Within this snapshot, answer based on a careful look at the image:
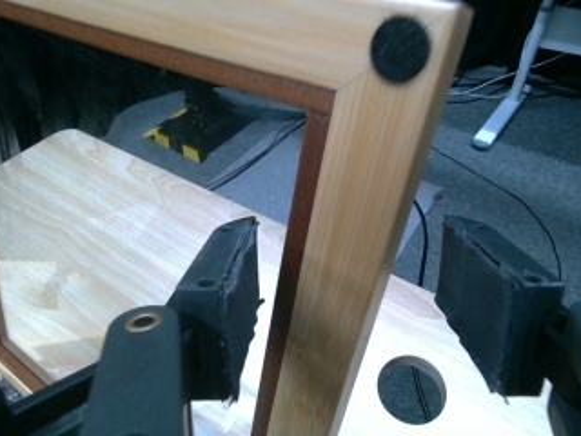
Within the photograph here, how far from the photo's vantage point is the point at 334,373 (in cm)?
9.7

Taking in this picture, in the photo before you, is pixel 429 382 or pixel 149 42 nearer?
pixel 149 42

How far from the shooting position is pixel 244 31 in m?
0.08

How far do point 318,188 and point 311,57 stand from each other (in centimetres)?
2.6

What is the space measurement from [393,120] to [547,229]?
134.3 cm

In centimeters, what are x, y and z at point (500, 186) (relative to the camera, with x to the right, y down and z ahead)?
(71.9, -10.9, 130.6)

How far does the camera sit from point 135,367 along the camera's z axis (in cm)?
5.7

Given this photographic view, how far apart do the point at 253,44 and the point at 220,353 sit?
0.202ft

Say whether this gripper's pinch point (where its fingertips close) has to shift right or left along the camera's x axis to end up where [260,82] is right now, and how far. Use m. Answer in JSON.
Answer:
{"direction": "left", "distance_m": 0.022}

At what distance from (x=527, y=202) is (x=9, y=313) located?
1.39 m

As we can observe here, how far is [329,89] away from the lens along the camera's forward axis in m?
0.08

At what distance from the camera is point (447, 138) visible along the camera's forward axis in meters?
1.51

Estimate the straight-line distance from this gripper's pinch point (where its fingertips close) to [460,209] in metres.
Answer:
1.27

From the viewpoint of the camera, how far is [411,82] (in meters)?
0.07

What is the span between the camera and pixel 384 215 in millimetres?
79

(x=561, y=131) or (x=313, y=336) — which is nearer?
(x=313, y=336)

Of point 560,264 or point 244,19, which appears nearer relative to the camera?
point 244,19

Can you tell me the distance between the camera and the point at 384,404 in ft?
0.92

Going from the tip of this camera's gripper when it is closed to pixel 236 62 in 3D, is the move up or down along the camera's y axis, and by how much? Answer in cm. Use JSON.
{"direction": "up", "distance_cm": 4.0}

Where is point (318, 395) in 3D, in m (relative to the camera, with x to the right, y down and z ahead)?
(0.007, 0.046, 0.102)

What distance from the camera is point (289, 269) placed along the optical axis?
0.10m

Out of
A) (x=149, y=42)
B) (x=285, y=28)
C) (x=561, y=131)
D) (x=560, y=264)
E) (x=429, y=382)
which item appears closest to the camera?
(x=285, y=28)

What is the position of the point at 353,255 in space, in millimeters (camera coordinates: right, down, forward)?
(14, 8, 85)

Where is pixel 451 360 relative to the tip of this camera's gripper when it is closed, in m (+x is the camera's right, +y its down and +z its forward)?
(0.108, 0.103, 0.184)

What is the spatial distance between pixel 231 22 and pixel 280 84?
0.02m

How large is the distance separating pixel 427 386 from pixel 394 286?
88 millimetres

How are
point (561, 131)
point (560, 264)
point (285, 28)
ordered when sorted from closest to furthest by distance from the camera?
1. point (285, 28)
2. point (560, 264)
3. point (561, 131)
